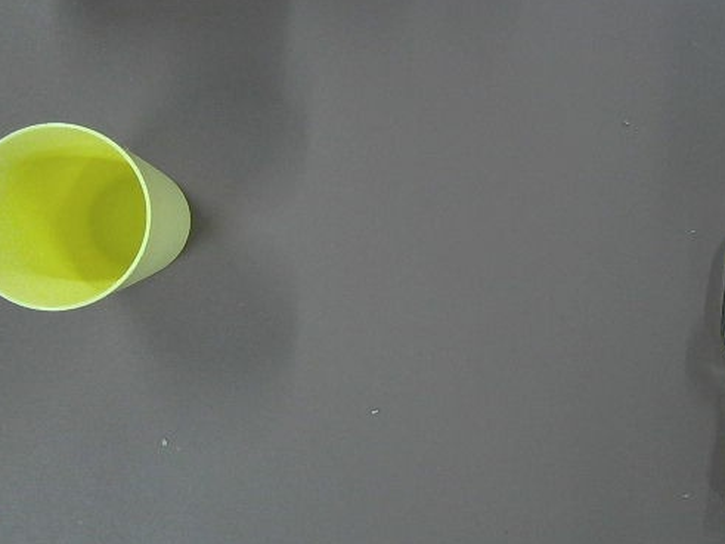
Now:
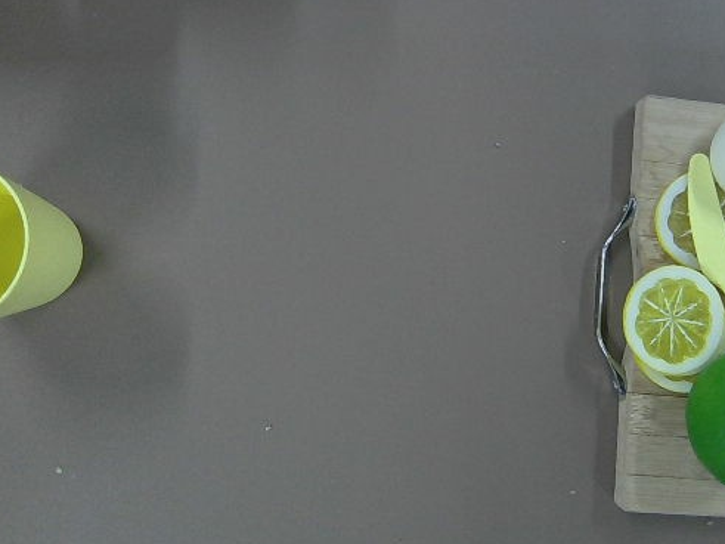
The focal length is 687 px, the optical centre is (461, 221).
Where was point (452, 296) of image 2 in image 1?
[570, 285]
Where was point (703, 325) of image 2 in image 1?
out of view
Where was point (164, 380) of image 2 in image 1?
[271, 357]
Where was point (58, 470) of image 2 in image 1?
[163, 442]
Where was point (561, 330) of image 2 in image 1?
[684, 326]
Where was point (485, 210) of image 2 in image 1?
[609, 194]
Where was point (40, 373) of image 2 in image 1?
[146, 343]
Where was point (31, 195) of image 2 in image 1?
[146, 165]
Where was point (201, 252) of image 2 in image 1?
[310, 226]
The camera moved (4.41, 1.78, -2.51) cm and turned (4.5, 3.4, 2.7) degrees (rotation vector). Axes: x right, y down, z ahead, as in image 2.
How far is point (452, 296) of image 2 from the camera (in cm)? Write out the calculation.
Match in image 1: (570, 285)
Lens distortion: small
With the camera's turn undone = (570, 285) rotated by (-4.5, -3.4, -2.7) degrees = (534, 335)
Parallax in x = 534 - 452 = 82 px
Pixels from centre = 534 - 461 = 73 px
Depth = (focal length * move right - pixels from centre * move ahead) / parallax = (687 * 4.41 - 73 * (-2.51)) / 82 = (3029.67 - (-183.23)) / 82 = 3212.9 / 82 = 39.2 cm
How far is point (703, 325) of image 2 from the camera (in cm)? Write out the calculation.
Match in image 1: out of view, so can't triangulate
Depth by eye: about 37.6 cm
